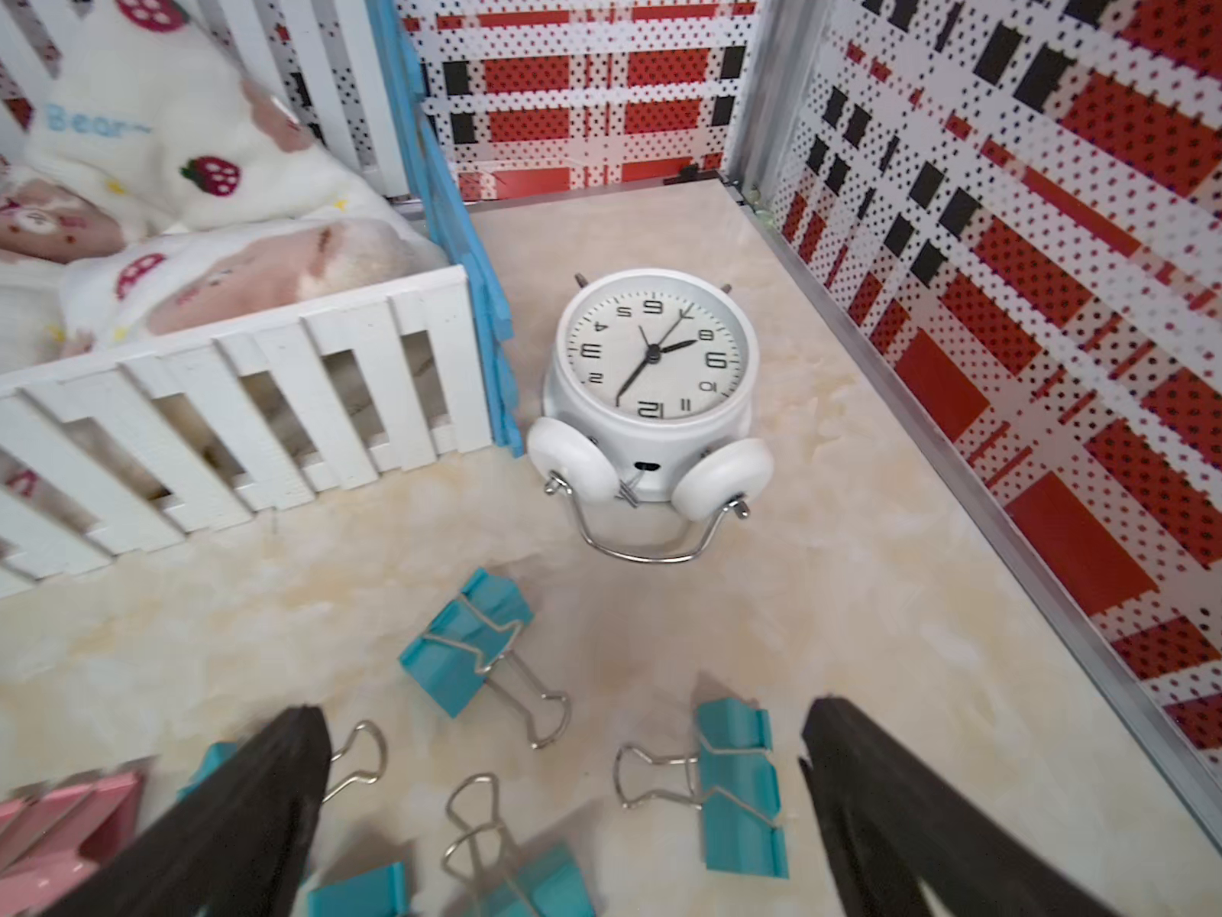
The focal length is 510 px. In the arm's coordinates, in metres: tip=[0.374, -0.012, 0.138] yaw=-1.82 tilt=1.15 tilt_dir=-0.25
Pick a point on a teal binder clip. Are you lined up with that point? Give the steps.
Teal binder clip: pixel (730, 769)
Spot straight below the gripper: (563, 824)
Offset right in the image ≈ 0.063 m
Offset up in the image ≈ 0.016 m
Image right, in the arm's axes = (cos(yaw), sin(yaw)) = (cos(-1.82), sin(-1.82)) = (-0.247, -0.969)
Image up, in the arm's axes = (-sin(yaw), cos(yaw)) = (0.969, -0.247)
Move = offset right * image right + offset up * image up = 0.063 * (-0.247, -0.969) + 0.016 * (0.969, -0.247) = (0.000, -0.065) m
Goal = tip + move = (0.374, -0.012) + (0.000, -0.065) = (0.374, -0.077) m
Length of the move = sqrt(0.000^2 + (-0.065)^2) = 0.065 m
Lined up (within 0.02 m)? 0.065 >= 0.02, so no
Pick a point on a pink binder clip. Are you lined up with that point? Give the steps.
Pink binder clip: pixel (47, 835)
Spot straight below the gripper: (563, 824)
Offset right in the image ≈ -0.175 m
Offset up in the image ≈ -0.006 m
Image right, in the arm's axes = (cos(yaw), sin(yaw)) = (cos(-1.82), sin(-1.82)) = (-0.247, -0.969)
Image up, in the arm's axes = (-sin(yaw), cos(yaw)) = (0.969, -0.247)
Move = offset right * image right + offset up * image up = -0.175 * (-0.247, -0.969) + (-0.006) * (0.969, -0.247) = (0.037, 0.171) m
Goal = tip + move = (0.374, -0.012) + (0.037, 0.171) = (0.411, 0.159) m
Length of the move = sqrt(0.037^2 + 0.171^2) = 0.175 m
Lined up (within 0.02 m)? 0.175 >= 0.02, so no
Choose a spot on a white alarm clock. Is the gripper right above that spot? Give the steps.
White alarm clock: pixel (638, 434)
Spot straight below the gripper: (563, 824)
Offset right in the image ≈ 0.034 m
Offset up in the image ≈ 0.133 m
Image right, in the arm's axes = (cos(yaw), sin(yaw)) = (cos(-1.82), sin(-1.82)) = (-0.247, -0.969)
Image up, in the arm's axes = (-sin(yaw), cos(yaw)) = (0.969, -0.247)
Move = offset right * image right + offset up * image up = 0.034 * (-0.247, -0.969) + 0.133 * (0.969, -0.247) = (0.120, -0.066) m
Goal = tip + move = (0.374, -0.012) + (0.120, -0.066) = (0.494, -0.078) m
Length of the move = sqrt(0.120^2 + (-0.066)^2) = 0.137 m
Lined up (within 0.02 m)? 0.137 >= 0.02, so no
